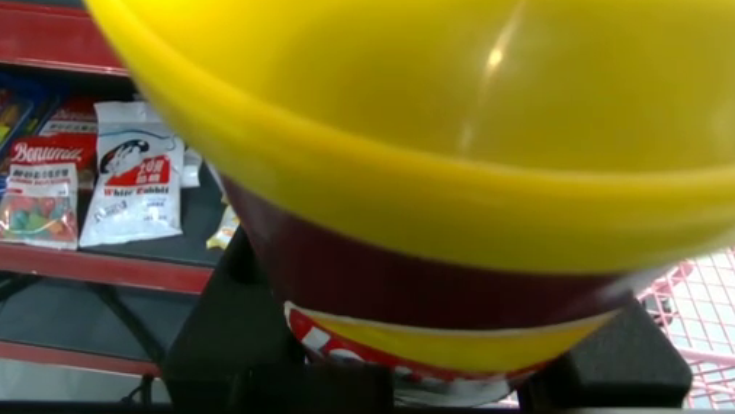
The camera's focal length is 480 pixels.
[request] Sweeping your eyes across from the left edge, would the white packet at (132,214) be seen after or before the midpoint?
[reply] before
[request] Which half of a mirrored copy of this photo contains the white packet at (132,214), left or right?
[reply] right
